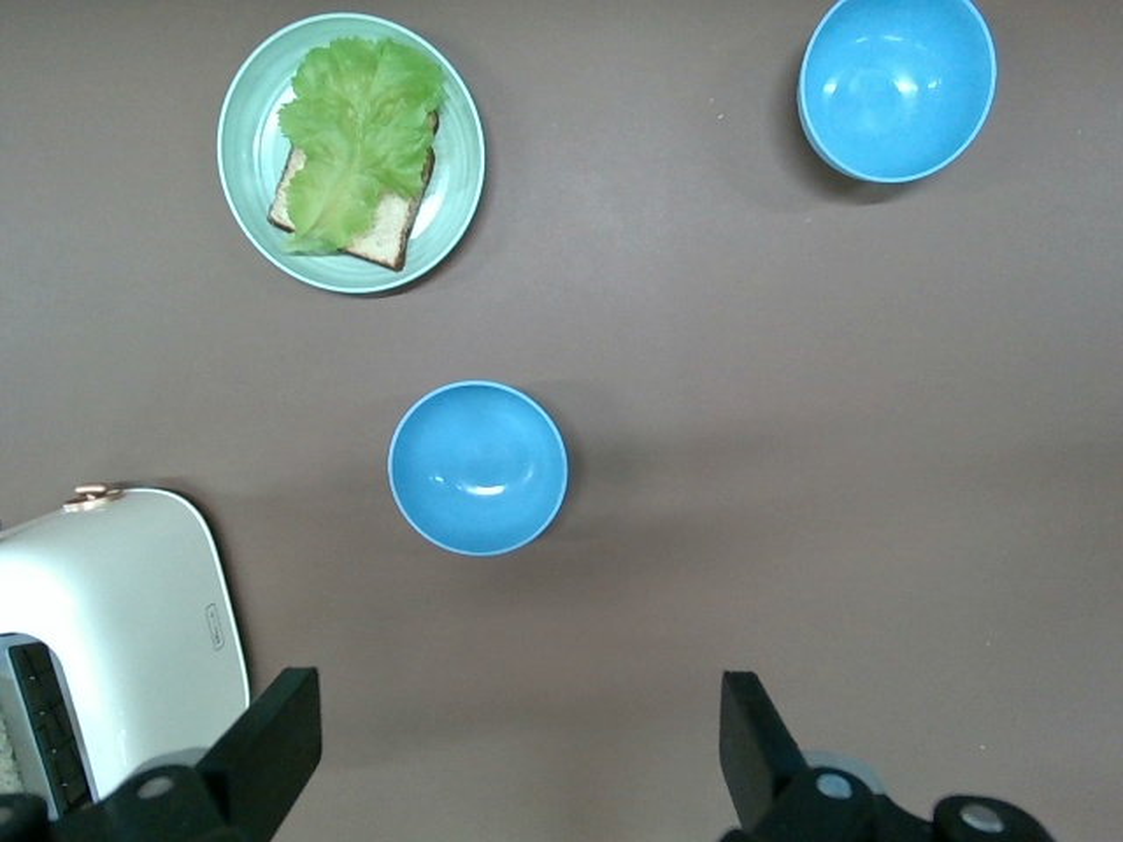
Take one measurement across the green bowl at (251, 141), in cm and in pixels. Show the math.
Real size ≈ 19.8 cm
Edges: (218, 153), (483, 153)
Apparent size = 483 − 218 = 265 px
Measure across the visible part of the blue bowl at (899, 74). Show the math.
Real size ≈ 13.3 cm
Edges: (799, 91), (994, 91)
Apparent size = 994 − 799 = 195 px
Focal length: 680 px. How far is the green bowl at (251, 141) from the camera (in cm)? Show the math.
Distance = focal length × real size / apparent size = 680 × 19.8 / 265 = 50.8 cm
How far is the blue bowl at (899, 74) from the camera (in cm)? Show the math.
Distance = focal length × real size / apparent size = 680 × 13.3 / 195 = 46.4 cm
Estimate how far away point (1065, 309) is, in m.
0.538
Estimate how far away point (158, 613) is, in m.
0.479
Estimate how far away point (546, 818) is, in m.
0.616
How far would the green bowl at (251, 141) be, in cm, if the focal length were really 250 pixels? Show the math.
Distance = focal length × real size / apparent size = 250 × 19.8 / 265 = 18.7 cm
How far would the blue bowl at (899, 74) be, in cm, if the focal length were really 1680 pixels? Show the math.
Distance = focal length × real size / apparent size = 1680 × 13.3 / 195 = 114.6 cm
